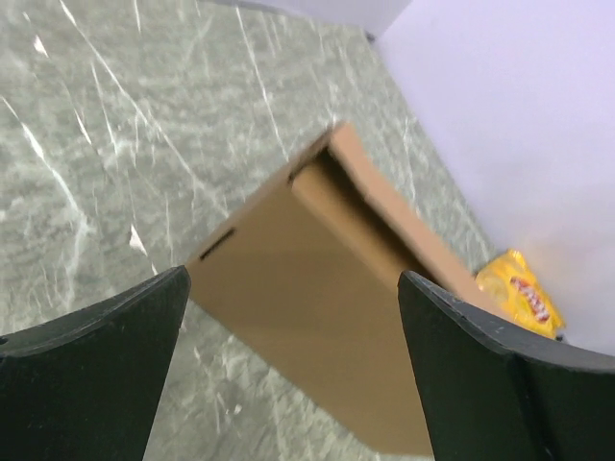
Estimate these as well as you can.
The z-distance from the camera to the surface at [171, 186] is 0.351 metres.
The picture puts the surface at [445, 32] at a depth of 0.702 metres.
Straight-line distance, the surface at [552, 376] to the surface at [270, 101]: 0.481 metres.
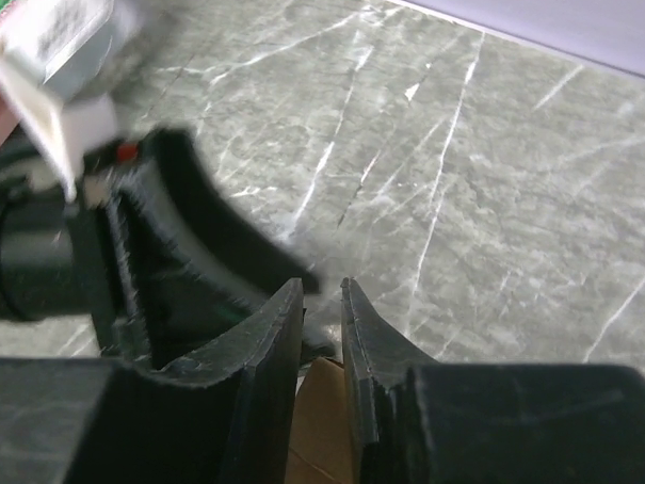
The z-distance from the camera to the surface at [23, 334] is 0.362 metres.
The picture puts the surface at [631, 284] at a depth of 0.303 metres.
Straight-line distance, the surface at [631, 284] to the surface at [145, 337]: 0.331 metres.
